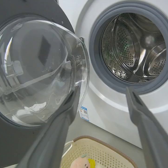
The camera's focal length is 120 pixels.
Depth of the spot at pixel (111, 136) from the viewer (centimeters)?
About 65cm
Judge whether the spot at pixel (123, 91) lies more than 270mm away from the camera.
Yes
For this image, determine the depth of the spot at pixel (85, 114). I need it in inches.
About 29in
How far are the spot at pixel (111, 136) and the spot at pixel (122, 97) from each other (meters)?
About 0.29m
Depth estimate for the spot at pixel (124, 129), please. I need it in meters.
About 0.55m
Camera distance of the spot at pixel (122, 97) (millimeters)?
About 497mm
